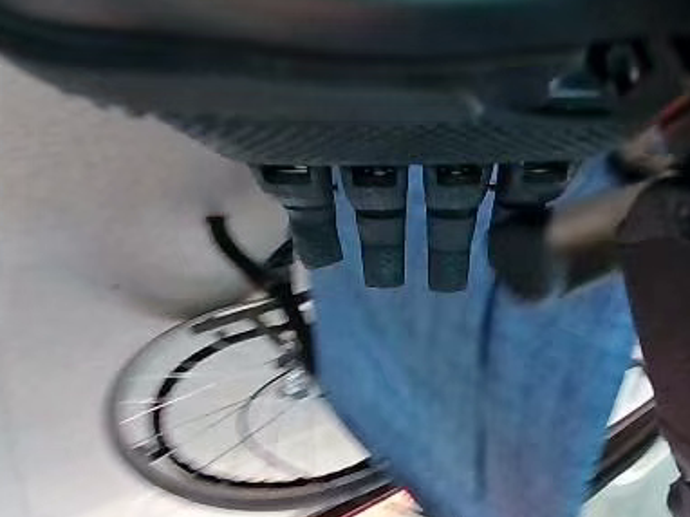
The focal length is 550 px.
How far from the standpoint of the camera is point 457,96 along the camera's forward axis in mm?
64

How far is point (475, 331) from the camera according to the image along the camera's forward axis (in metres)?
0.392

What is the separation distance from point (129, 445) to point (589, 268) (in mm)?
676

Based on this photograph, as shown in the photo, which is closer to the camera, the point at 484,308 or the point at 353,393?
the point at 484,308

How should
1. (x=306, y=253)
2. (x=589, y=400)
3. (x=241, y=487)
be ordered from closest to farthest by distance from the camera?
(x=306, y=253)
(x=589, y=400)
(x=241, y=487)

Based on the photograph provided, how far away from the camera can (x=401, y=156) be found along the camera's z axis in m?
0.082

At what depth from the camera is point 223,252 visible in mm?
967

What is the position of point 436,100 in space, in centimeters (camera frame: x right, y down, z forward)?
(1.1, -1.8, 6.5)

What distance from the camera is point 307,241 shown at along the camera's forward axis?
144 millimetres

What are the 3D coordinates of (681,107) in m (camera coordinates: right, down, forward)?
(0.039, -0.018, 0.061)

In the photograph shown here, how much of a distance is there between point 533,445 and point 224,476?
0.428 m

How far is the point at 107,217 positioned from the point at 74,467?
424mm

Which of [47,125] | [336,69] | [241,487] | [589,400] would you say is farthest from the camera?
[47,125]

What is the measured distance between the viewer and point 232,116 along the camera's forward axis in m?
0.071

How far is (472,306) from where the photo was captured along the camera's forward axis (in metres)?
0.389

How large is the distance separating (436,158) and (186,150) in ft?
2.822

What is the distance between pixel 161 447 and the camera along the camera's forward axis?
71.0 cm

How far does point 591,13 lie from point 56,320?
0.923 metres

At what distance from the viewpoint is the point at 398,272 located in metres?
0.149

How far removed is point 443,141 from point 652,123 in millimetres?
26

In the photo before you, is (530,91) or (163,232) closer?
(530,91)

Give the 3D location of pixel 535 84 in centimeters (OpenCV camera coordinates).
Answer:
(2.1, -1.9, 6.2)

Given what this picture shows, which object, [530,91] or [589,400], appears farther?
[589,400]
